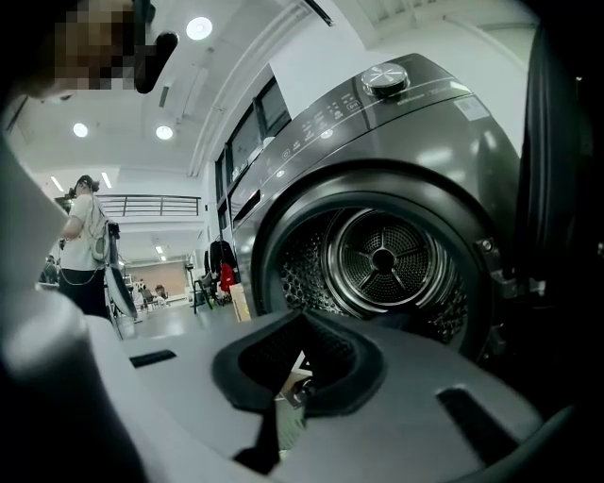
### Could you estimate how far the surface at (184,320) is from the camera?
70.2 in.

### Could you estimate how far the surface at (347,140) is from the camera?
6.3 in.

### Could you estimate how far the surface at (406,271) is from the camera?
19.8 in.

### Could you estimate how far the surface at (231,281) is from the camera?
102.9 in.

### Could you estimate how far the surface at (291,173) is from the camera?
8.9 in.

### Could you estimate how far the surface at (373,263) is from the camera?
23.4 in.

